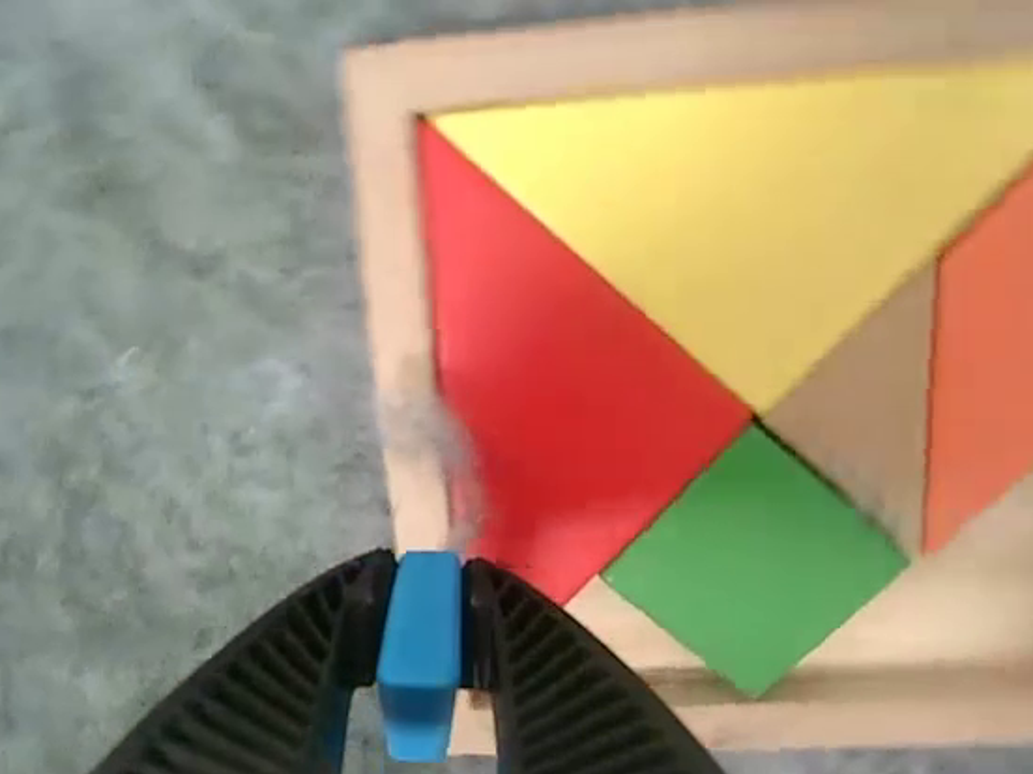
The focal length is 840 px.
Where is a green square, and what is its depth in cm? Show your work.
Location: (758, 559)
Opposite edges: (681, 643), (833, 491)
Size in pixels = √((833 − 681)² + (643 − 491)²) = 215 px
Actual size ≈ 3.6 cm
Depth = focal length × actual size ÷ size in pixels = 840 × 3.6 ÷ 215 = 14.1 cm
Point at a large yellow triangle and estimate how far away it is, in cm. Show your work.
Location: (755, 214)
Opposite edges: (748, 84), (778, 398)
Size in pixels = √((778 − 748)² + (398 − 84)²) = 315 px
Actual size ≈ 4.6 cm
Depth = focal length × actual size ÷ size in pixels = 840 × 4.6 ÷ 315 = 12.3 cm
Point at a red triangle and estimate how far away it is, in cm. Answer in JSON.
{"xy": [588, 415], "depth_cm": 13.4}
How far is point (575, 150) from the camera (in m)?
0.124
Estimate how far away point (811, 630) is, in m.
0.140
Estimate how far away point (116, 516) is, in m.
0.161
